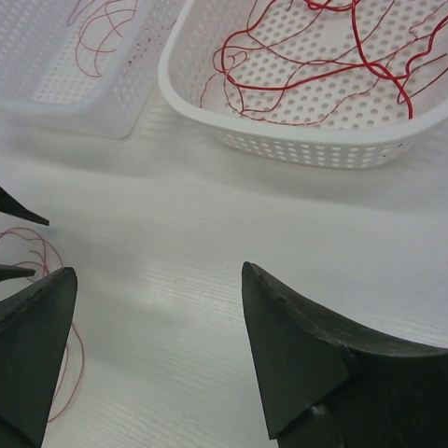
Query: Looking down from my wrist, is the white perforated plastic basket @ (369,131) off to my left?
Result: no
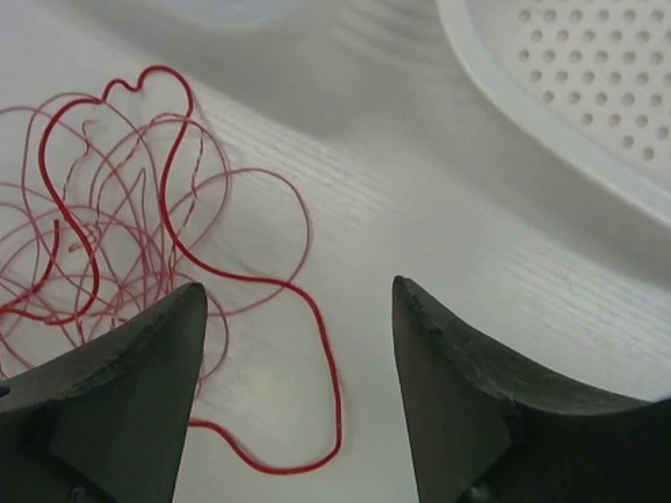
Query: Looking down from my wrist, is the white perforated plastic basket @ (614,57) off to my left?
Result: no
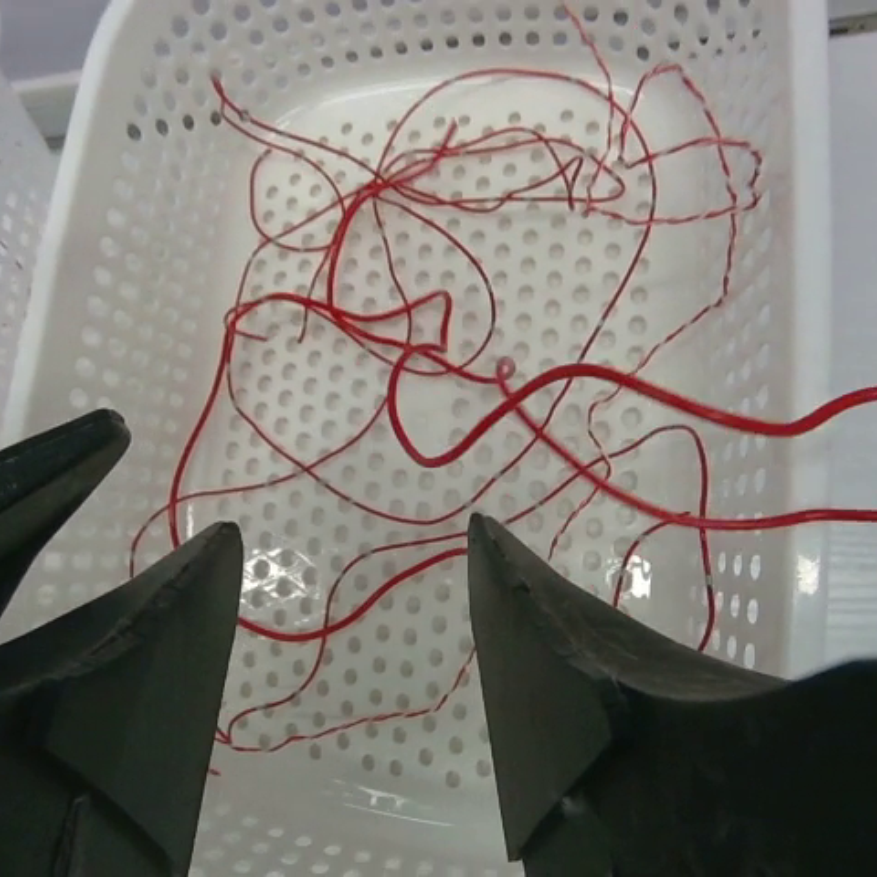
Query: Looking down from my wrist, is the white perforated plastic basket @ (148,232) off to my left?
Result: yes
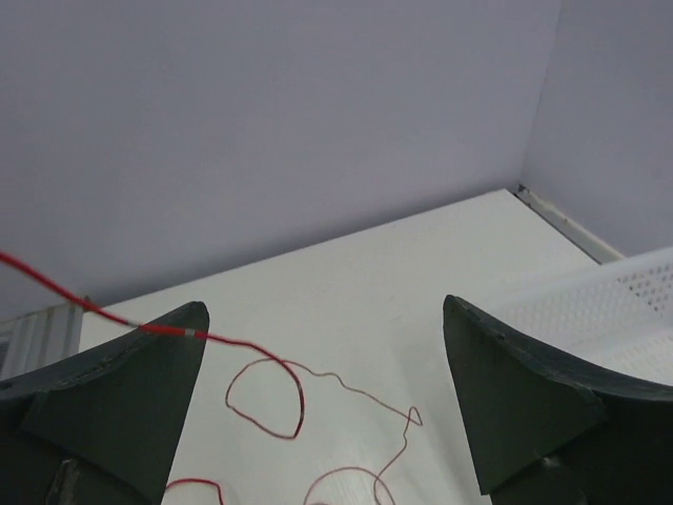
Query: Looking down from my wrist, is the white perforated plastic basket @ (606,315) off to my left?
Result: no
